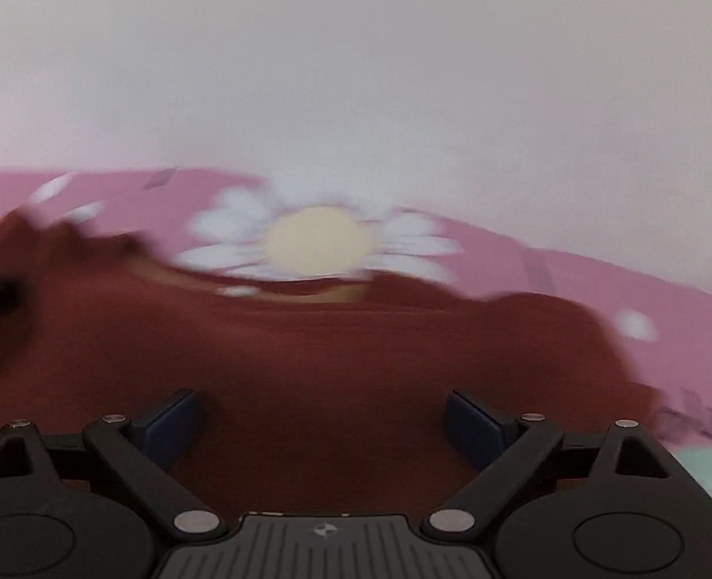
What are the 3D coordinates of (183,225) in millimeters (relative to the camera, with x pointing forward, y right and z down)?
(283, -119, -45)

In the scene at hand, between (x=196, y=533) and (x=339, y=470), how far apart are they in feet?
0.287

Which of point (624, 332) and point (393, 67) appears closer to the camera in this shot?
point (624, 332)

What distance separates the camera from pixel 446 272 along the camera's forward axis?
0.873ft

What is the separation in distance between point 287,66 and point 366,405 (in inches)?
9.53

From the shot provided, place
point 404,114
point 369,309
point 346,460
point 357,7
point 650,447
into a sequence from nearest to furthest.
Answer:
point 650,447, point 346,460, point 369,309, point 357,7, point 404,114

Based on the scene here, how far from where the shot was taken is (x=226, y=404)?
148 mm

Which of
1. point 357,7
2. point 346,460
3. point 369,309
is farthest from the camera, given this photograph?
point 357,7

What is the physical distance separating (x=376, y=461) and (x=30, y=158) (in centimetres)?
41.7

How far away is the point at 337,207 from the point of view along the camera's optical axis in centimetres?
31.4

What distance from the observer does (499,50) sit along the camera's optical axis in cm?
25.6

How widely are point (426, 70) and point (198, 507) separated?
29.2cm

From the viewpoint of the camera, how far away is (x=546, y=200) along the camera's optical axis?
0.314m

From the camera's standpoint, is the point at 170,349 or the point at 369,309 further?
the point at 369,309

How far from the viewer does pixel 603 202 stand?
307 millimetres

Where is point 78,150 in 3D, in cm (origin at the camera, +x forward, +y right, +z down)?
(32.0, -24.8, -12.7)

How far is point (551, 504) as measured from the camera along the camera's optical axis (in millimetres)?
59

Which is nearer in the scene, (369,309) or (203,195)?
(369,309)

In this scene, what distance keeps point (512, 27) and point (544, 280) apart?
0.174 m

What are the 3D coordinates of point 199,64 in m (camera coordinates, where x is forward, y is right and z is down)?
(0.278, -0.114, -0.169)

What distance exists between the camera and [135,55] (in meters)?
0.272

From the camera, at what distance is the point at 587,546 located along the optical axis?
4.8 cm

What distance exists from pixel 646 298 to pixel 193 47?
1.221ft
